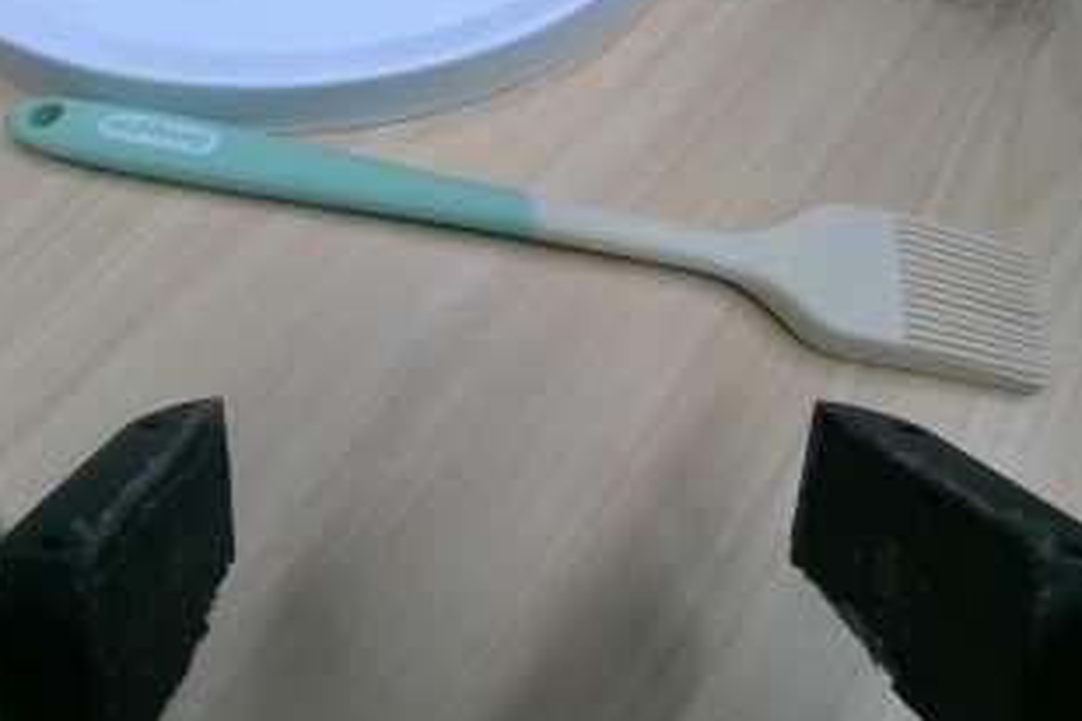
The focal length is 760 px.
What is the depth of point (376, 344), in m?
0.138
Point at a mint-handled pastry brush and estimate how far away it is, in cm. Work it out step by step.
Position in the image: (894, 292)
Opposite edges: (8, 113), (1038, 319)
Size in the image = √((1038 − 8)² + (319 − 113)²) = 1050 px
True size ≈ 20.4 cm
Depth = focal length × true size / size in the image = 760 × 20.4 / 1050 = 14.8 cm
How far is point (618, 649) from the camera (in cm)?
11.7
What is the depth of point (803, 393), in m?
0.137
